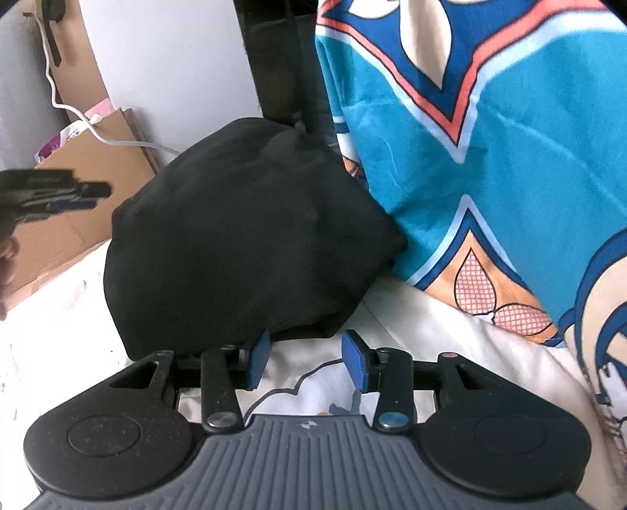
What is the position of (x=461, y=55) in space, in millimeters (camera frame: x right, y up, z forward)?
(84, 117, 114)

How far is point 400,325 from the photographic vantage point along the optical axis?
0.259 metres

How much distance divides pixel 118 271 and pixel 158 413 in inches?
9.43

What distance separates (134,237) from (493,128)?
31.6cm

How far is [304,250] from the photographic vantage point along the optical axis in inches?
9.66

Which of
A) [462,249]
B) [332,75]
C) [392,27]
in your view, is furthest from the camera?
[462,249]

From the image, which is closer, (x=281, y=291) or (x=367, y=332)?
(x=281, y=291)

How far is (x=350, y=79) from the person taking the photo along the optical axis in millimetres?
207

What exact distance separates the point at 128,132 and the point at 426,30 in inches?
17.96

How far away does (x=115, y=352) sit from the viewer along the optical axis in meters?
0.291

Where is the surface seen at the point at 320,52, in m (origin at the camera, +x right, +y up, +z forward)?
(0.009, 0.178, 0.197)

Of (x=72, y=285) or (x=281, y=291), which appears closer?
(x=281, y=291)

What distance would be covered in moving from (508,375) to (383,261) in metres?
0.153

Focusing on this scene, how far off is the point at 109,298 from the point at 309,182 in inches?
9.20

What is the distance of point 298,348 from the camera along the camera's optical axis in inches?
10.20

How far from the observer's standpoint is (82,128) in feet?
1.302

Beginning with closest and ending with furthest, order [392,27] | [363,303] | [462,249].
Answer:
[392,27]
[462,249]
[363,303]

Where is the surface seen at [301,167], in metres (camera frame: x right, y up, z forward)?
(-0.009, 0.107, 0.308)

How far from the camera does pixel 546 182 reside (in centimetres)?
10.8

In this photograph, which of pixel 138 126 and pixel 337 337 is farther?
pixel 138 126

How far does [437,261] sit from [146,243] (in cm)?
28.0

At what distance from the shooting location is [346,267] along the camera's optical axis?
9.52 inches

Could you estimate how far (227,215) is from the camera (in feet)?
0.879
